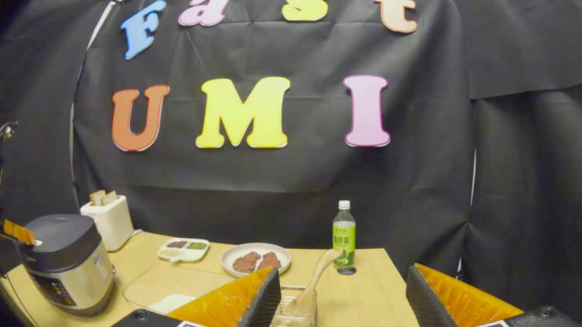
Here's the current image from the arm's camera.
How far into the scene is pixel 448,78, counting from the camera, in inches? Roughly 33.2 inches from the viewpoint.
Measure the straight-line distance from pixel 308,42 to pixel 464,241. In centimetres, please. Roughly 116.2 centimetres in a straight line.
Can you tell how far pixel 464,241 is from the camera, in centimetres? Estimated at 82.0 centimetres.
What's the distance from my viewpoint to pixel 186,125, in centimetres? It's about 96.0 centimetres away.
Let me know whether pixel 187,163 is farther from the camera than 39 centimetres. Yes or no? yes
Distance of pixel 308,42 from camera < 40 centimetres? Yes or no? no
